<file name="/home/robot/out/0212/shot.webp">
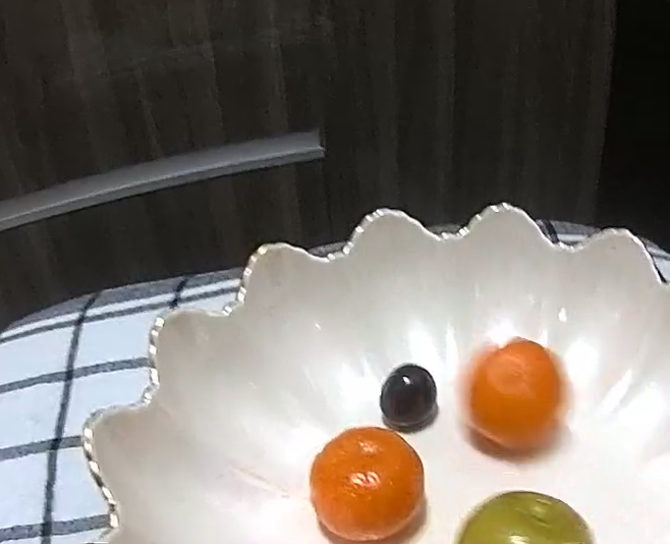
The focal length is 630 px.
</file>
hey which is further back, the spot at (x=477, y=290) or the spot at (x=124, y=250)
The spot at (x=124, y=250)
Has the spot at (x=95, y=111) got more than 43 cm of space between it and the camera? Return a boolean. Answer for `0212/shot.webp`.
True
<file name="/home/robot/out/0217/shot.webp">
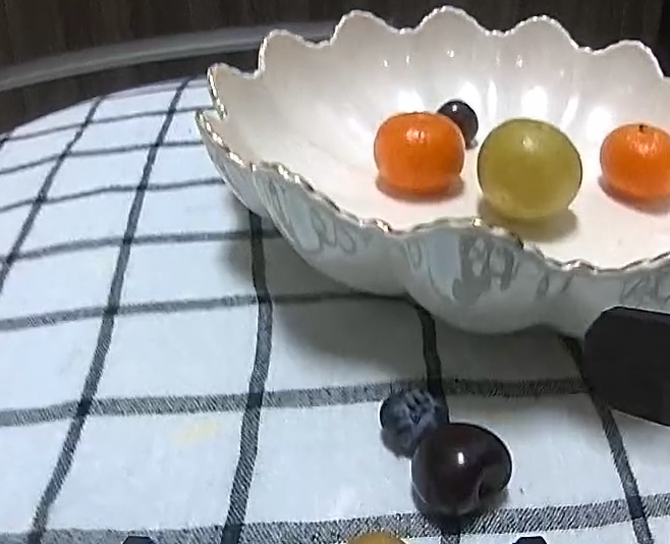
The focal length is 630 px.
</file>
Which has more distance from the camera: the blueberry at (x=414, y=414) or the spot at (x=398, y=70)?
The spot at (x=398, y=70)
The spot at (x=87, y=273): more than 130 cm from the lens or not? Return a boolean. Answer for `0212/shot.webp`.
False
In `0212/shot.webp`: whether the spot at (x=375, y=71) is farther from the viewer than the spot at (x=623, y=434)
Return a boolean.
True
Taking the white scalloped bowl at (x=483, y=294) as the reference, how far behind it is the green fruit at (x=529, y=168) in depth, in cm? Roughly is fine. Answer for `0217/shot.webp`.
8 cm
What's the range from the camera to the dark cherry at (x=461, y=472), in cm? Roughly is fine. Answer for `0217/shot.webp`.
16 cm
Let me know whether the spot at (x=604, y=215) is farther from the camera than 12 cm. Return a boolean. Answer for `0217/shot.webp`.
True
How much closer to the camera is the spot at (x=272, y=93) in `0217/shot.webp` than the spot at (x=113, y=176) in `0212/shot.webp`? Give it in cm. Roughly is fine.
41 cm
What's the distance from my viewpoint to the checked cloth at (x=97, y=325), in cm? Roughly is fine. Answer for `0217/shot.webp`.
23 cm
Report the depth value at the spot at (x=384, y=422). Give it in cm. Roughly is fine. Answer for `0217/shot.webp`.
19 cm
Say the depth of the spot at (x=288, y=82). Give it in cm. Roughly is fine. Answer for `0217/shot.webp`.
33 cm
